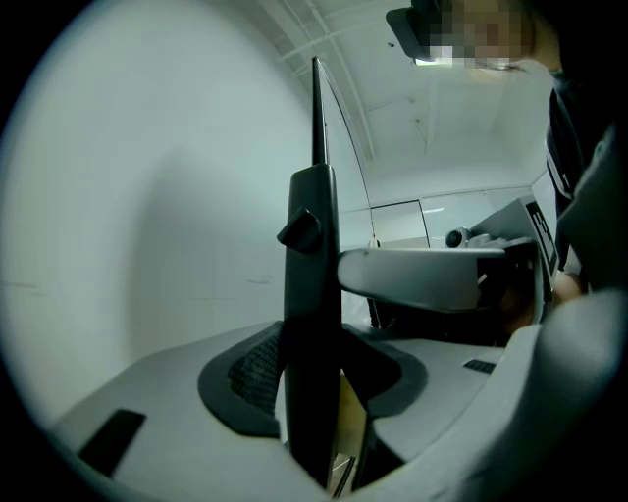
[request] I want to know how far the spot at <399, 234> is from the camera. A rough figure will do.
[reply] 8 feet
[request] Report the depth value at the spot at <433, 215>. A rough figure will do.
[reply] 7 feet
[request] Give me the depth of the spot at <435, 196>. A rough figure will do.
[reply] 7 feet
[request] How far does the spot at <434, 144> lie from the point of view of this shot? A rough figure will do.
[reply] 6 feet
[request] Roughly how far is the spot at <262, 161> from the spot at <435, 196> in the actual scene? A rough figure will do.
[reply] 9 feet
